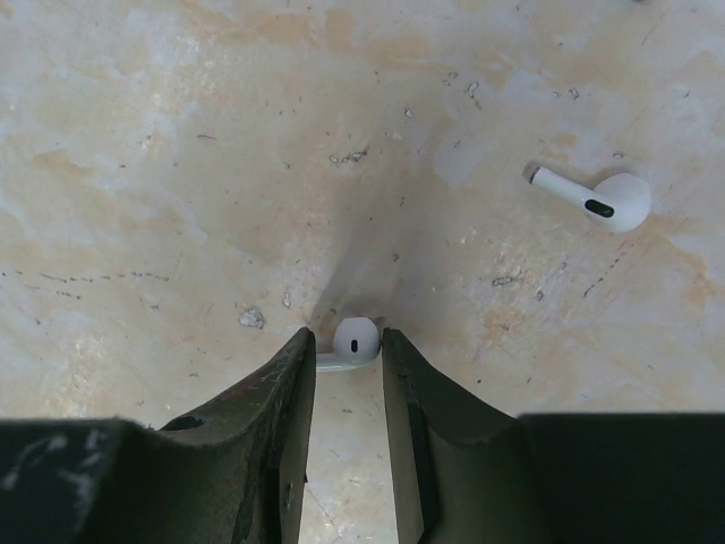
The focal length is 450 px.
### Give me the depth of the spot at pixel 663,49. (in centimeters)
11.9cm

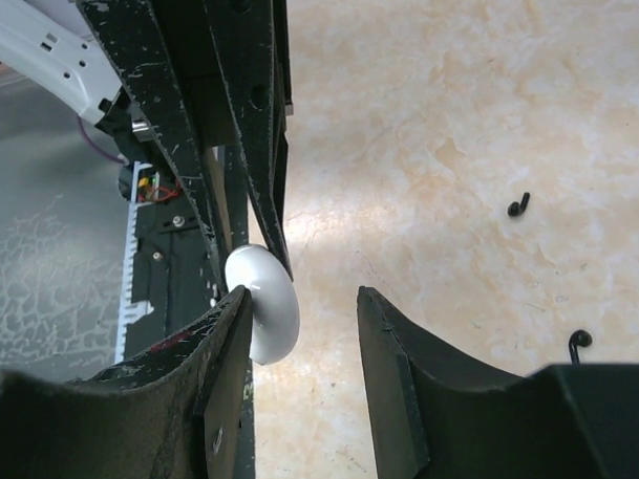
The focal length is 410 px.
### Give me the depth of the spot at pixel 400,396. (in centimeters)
8.0cm

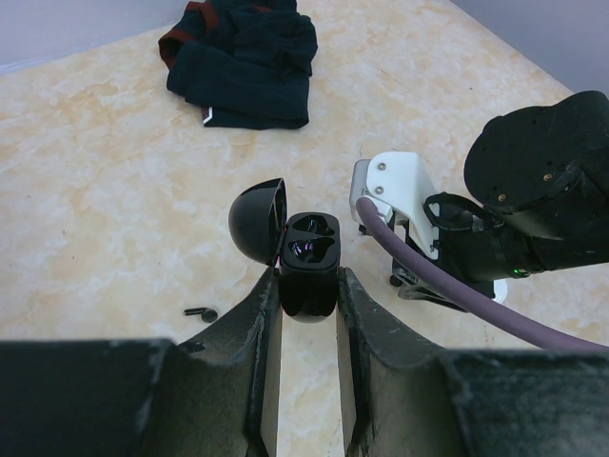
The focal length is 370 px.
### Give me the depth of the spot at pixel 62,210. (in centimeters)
38.8cm

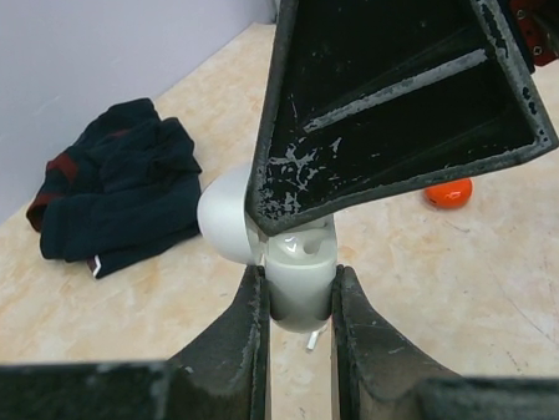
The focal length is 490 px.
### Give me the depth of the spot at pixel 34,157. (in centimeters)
65.2cm

